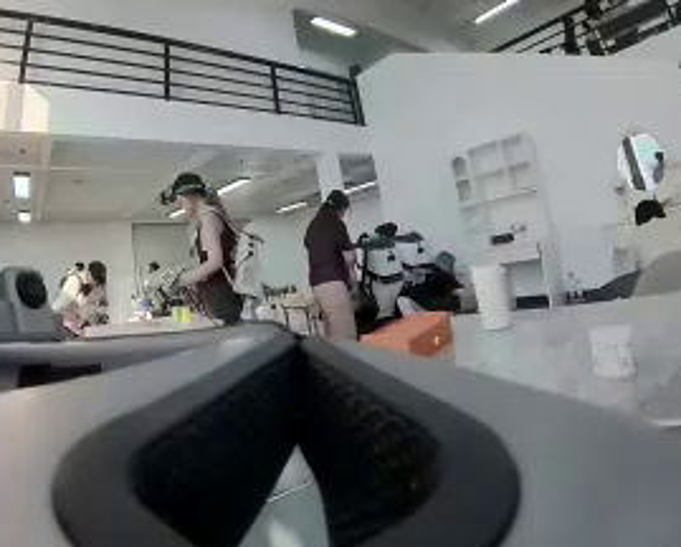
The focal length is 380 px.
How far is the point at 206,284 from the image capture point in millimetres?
2315

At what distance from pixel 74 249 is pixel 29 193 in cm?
246.4

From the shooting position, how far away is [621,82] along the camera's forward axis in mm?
2999

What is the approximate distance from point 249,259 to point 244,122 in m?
2.440

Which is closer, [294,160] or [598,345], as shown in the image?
[598,345]

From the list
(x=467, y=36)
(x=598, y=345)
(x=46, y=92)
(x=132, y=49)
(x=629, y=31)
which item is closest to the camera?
(x=598, y=345)

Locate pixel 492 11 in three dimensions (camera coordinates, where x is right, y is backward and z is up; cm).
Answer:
(353.5, -674.0, 546.0)

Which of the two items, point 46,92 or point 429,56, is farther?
point 429,56

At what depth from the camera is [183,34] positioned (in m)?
3.605

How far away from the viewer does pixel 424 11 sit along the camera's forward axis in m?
7.112

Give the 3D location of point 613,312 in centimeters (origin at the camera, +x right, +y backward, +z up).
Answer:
(72.8, -95.8, -14.5)

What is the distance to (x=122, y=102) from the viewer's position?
3.074m

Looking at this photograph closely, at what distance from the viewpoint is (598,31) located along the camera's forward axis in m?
4.279

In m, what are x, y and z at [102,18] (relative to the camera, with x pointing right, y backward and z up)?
(-2.552, -2.926, 2.537)

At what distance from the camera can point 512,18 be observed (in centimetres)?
703.5

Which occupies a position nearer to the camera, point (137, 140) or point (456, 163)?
point (137, 140)

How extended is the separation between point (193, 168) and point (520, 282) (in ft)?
14.092

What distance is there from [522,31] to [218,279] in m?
8.625

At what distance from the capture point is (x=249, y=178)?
5.636 meters

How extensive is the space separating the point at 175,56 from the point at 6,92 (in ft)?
6.165

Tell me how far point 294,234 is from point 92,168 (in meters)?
5.094

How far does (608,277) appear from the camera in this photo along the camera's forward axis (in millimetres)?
3538

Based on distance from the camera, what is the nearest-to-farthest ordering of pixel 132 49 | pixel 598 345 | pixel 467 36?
pixel 598 345 → pixel 132 49 → pixel 467 36
